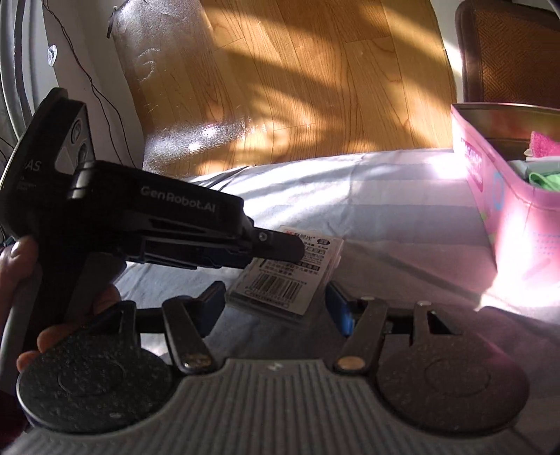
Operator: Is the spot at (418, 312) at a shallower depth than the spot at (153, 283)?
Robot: yes
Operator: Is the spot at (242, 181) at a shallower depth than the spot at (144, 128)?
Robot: yes
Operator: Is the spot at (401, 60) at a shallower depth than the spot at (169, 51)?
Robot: yes
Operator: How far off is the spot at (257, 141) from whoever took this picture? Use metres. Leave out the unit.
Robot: 0.528
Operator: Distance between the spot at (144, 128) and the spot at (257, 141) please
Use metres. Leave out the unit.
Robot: 0.390
